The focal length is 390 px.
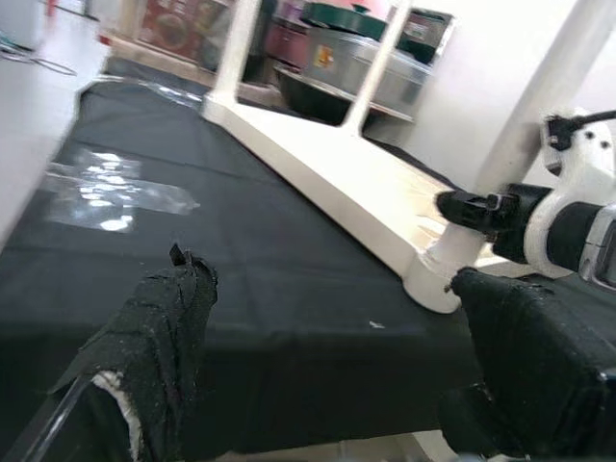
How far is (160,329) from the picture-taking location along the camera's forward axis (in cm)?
6.8

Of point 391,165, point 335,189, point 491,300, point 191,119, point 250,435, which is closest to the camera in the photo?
point 491,300

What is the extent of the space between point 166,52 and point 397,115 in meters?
0.71

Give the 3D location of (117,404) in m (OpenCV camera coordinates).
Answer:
(-0.029, 0.025, 0.057)

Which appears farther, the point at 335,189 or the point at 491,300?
the point at 335,189

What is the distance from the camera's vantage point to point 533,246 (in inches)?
11.05

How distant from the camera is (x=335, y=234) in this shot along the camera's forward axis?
17.31 inches

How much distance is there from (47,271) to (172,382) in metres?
0.20

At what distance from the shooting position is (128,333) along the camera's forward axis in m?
0.07

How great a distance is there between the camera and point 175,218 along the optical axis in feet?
1.11

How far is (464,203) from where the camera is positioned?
1.007ft

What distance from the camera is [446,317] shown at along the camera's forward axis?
35.6 cm

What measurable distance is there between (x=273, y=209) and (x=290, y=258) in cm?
10.1

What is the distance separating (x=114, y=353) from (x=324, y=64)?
114.0cm

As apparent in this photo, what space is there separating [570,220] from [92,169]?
0.39 metres

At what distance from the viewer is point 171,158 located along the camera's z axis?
0.46 metres

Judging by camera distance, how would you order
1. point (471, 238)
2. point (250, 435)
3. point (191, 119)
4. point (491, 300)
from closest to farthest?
point (491, 300) → point (250, 435) → point (471, 238) → point (191, 119)

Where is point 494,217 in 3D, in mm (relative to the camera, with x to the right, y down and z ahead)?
(135, -13, 290)

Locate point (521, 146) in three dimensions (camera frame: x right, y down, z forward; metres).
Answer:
(0.164, -0.068, 0.305)

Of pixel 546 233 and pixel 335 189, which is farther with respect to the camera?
pixel 335 189

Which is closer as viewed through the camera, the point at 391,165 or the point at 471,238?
the point at 471,238

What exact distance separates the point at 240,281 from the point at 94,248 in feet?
0.33

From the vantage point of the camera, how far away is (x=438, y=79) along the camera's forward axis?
1.10 m
